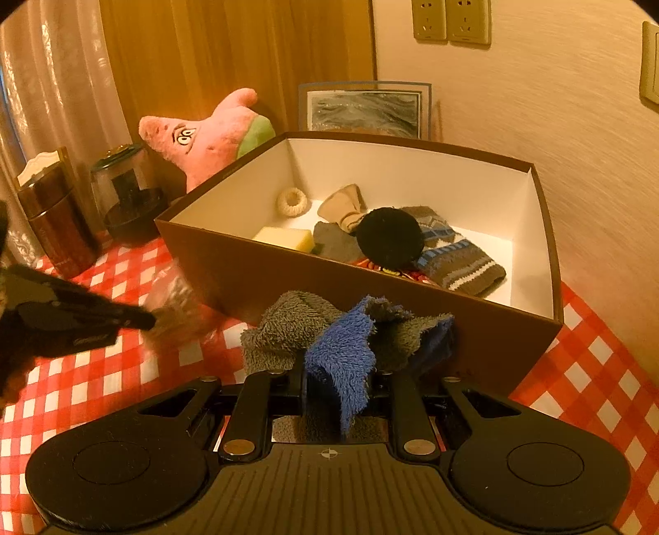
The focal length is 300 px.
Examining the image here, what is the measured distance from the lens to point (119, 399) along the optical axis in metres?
0.253

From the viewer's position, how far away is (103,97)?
85.3cm

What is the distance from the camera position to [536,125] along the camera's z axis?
269mm

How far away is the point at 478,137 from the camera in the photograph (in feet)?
1.219

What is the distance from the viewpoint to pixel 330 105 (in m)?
0.435

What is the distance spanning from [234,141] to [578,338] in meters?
0.519

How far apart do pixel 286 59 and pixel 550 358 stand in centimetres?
60.7

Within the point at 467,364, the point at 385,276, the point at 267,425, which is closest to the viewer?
the point at 267,425

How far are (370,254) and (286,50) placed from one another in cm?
42.9

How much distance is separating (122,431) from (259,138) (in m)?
0.471

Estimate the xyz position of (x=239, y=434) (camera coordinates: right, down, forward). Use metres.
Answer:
(-0.020, 0.033, 0.061)

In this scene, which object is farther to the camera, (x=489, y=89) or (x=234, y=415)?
(x=489, y=89)

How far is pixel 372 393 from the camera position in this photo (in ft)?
0.285

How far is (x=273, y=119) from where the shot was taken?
52.2 cm

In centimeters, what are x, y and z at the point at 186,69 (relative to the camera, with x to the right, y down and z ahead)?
(-24.7, -37.5, 39.3)

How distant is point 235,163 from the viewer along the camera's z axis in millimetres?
337

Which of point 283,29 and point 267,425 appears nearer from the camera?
point 267,425

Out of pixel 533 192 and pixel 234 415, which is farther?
pixel 533 192

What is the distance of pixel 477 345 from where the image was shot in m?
0.175

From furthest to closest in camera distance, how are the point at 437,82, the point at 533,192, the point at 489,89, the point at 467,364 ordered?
the point at 437,82 > the point at 489,89 > the point at 533,192 > the point at 467,364

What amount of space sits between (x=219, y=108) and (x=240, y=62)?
3.95 inches

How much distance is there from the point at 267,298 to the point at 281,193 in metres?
0.234

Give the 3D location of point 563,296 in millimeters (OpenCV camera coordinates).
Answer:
(274, 13, 284)
